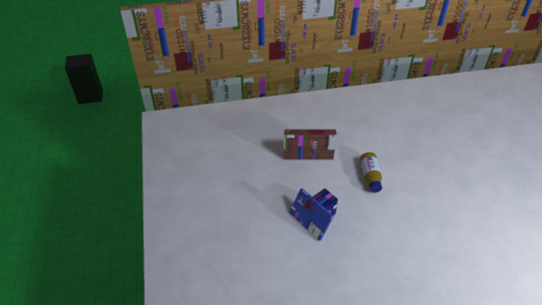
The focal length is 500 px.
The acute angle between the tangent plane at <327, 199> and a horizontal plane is 1 deg.
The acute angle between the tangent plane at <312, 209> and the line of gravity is 28 deg.
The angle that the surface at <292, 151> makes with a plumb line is 0 deg.
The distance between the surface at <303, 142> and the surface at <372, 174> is 18.6 cm.
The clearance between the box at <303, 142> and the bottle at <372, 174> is 6.5 cm.
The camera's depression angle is 47 deg.
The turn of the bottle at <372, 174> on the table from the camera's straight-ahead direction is 3 deg.
